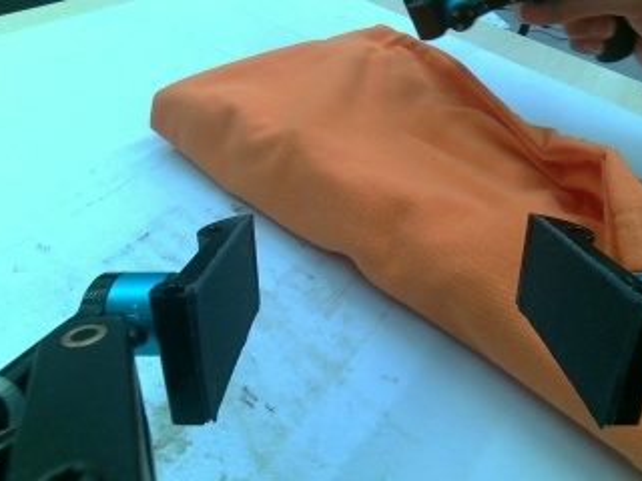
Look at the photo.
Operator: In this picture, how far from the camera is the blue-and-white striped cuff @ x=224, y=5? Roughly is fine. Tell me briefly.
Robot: This image doesn't seem to have a blue-and-white striped cuff in it.
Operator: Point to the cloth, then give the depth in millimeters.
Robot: x=408, y=151, 236 millimetres
